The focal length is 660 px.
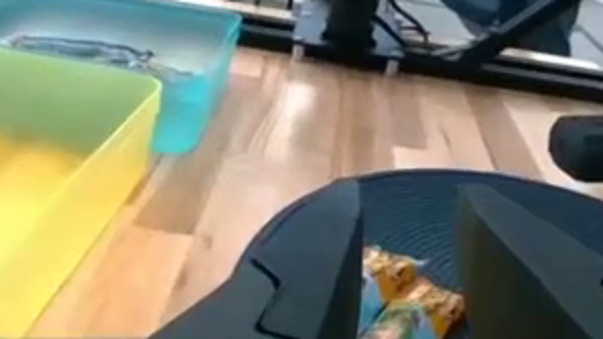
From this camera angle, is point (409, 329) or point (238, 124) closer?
point (409, 329)

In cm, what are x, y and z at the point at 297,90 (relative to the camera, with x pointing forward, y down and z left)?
(68.8, -8.3, 0.3)

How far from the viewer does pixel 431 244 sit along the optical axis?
0.455m

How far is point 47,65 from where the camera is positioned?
0.483m

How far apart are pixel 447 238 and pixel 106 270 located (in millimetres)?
224

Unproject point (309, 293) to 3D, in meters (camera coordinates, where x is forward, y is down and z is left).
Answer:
(0.069, 0.012, -0.001)

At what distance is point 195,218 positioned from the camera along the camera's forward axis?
1.505 feet

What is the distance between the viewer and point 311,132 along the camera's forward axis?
60.1 cm

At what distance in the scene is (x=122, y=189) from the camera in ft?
1.479

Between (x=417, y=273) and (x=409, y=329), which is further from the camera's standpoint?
(x=417, y=273)

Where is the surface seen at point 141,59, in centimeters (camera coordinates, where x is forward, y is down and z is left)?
(64.1, -10.6, 15.3)

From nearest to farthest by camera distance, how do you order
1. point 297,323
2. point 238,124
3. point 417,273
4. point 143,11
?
1. point 297,323
2. point 417,273
3. point 238,124
4. point 143,11

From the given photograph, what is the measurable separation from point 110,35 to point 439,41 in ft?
1.288

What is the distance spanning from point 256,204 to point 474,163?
21.5 centimetres

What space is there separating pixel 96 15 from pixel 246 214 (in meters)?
0.337

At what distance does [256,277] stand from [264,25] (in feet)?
2.574

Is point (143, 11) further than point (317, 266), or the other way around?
point (143, 11)

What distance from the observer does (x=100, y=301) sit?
0.375 meters

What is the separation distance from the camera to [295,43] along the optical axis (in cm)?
78.2

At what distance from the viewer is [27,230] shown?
0.323 metres

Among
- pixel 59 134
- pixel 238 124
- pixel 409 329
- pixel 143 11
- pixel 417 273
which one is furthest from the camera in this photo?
pixel 143 11

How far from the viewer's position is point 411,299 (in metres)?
0.372

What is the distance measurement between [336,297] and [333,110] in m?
0.584
